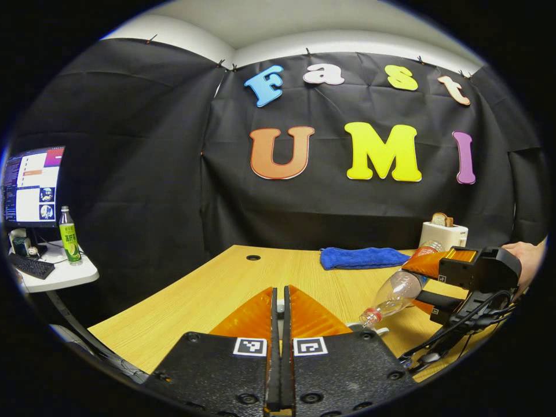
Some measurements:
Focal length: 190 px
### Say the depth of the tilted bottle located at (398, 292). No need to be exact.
165mm

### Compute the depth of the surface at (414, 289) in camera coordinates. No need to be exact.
158mm

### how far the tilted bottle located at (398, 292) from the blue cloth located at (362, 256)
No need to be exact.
422mm

